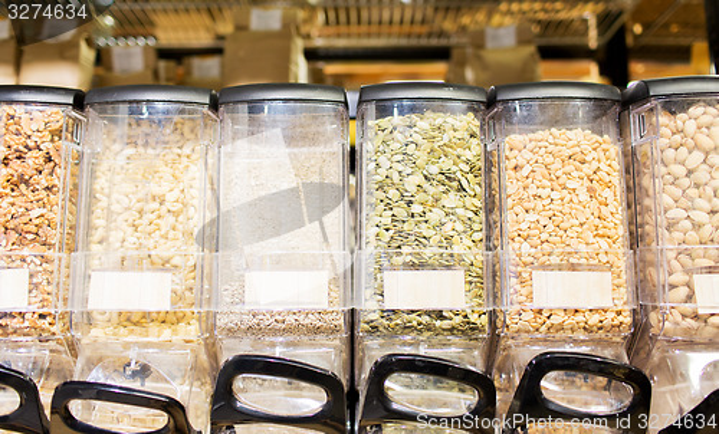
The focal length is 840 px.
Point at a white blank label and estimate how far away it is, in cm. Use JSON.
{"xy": [130, 291], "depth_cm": 116.4}
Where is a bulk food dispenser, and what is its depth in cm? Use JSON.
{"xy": [560, 226], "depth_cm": 117.7}
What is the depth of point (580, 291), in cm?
115.7
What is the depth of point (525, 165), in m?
1.20
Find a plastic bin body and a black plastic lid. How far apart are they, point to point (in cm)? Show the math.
Plastic bin body: pixel (422, 234), depth: about 117.8 cm
Black plastic lid: pixel (552, 91), depth: about 123.4 cm
Difference in the image plane: about 28.6 cm
Depth difference = 123.4 - 117.8 = 5.6 cm
Straight-line distance = sqrt(difference in the image plane^2 + depth difference^2) = sqrt(28.6^2 + 5.6^2) = 29.1 cm
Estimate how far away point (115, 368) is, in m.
1.19
